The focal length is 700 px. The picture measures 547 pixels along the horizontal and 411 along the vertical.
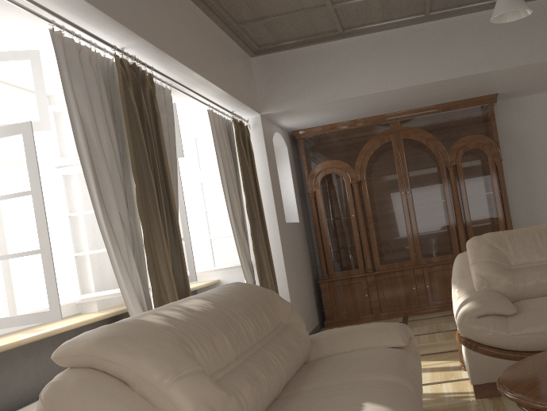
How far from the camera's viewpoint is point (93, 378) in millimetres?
2054

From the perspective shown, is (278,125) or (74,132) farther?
(278,125)

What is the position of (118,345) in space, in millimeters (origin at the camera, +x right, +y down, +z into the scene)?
(-452, 410, 2089)

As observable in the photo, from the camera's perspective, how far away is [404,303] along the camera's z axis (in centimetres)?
787

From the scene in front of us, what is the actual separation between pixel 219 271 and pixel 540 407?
477cm

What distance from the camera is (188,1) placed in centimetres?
501

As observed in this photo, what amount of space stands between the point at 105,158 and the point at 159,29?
1025mm

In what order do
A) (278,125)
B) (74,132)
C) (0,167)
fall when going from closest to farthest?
(74,132), (0,167), (278,125)

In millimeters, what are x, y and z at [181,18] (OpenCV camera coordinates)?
(-609, -1240, 4773)

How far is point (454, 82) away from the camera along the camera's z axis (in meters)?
6.66

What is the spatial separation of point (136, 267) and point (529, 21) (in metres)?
4.45

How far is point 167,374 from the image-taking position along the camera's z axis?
204 centimetres

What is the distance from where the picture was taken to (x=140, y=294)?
377 cm

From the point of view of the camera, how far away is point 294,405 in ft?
8.37

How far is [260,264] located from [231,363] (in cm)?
368

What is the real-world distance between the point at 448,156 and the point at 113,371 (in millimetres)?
6340

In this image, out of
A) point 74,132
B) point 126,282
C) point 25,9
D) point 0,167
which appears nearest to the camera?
point 25,9

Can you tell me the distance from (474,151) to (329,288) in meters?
2.25

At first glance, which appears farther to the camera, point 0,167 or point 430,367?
point 430,367

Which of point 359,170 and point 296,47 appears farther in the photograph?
point 359,170

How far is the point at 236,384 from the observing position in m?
2.34

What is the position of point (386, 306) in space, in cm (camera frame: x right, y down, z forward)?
(128, 115, 791)

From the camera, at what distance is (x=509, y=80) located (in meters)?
7.02
